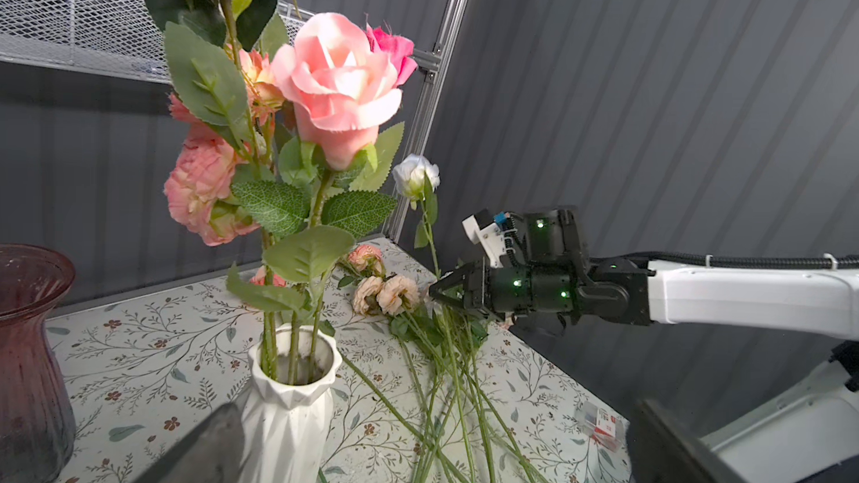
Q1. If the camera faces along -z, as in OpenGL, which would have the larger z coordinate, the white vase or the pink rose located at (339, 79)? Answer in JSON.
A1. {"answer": "the pink rose"}

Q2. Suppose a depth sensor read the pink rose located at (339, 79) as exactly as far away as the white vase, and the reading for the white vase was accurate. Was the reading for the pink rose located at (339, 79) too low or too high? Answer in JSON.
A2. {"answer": "too high"}

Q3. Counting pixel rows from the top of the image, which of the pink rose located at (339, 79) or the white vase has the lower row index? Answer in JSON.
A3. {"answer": "the pink rose"}

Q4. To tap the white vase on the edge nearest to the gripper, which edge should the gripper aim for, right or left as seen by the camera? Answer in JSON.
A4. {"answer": "right"}

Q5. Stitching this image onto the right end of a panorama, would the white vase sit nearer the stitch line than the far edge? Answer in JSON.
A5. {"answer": "yes"}

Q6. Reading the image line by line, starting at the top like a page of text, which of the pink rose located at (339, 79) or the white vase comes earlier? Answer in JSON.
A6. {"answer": "the pink rose"}

